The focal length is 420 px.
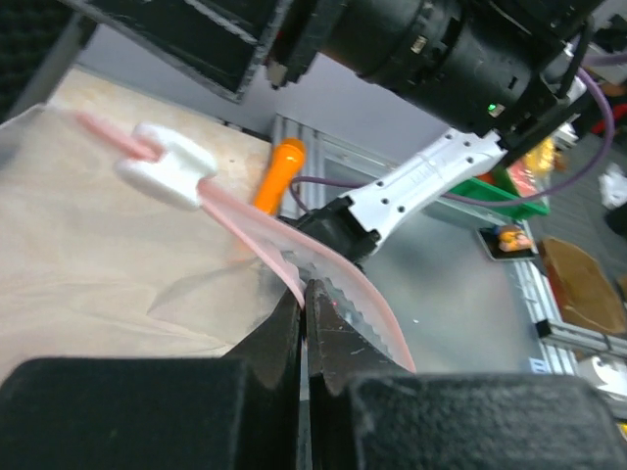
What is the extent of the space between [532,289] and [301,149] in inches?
20.46

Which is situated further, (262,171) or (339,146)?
(339,146)

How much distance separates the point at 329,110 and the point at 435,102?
51.0cm

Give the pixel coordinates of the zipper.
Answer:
[267,252]

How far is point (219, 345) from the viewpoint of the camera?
0.41m

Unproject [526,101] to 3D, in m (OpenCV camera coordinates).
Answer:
(0.120, -0.076, 0.239)

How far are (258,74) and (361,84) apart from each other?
16.2 cm

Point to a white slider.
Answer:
(164,167)

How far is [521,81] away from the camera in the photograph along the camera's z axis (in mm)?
211

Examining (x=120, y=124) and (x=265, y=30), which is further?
(x=120, y=124)

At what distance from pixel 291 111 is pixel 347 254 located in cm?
37.6

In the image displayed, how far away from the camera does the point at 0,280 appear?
14.42 inches

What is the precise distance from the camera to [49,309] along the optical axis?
0.37 meters

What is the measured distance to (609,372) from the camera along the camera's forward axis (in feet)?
2.46

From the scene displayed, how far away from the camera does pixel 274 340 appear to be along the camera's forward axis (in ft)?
0.30

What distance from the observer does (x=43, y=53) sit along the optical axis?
0.39 meters

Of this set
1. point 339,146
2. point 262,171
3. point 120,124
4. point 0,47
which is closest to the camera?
point 0,47

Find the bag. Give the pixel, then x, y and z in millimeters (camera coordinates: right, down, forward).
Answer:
[30,265], at (-261, 28, 382)

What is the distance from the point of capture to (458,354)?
0.62 m

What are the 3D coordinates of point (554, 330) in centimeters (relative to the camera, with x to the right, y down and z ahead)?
(40.9, 16.2, 71.9)
